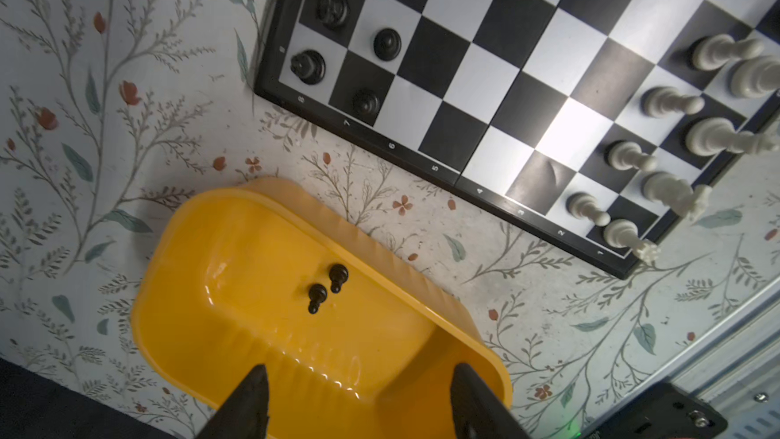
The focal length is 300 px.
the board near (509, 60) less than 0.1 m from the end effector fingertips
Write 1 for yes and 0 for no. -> 0
